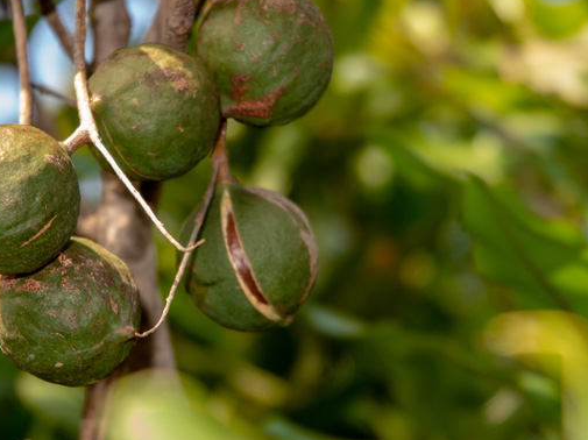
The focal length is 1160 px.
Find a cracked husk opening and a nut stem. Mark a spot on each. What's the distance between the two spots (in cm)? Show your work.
Cracked husk opening: at (243, 263), depth ≈ 26.0 cm
Nut stem: at (87, 115), depth ≈ 23.7 cm
Gap across the image ≈ 4.5 cm
Depth gap = 26.0 - 23.7 = 2.3 cm
Straight-line distance = sqrt(gap across the image^2 + depth gap^2) = sqrt(4.5^2 + 2.3^2) = 5.1 cm
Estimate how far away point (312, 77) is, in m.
0.264
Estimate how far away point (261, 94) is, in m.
0.260
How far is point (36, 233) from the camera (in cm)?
23.0
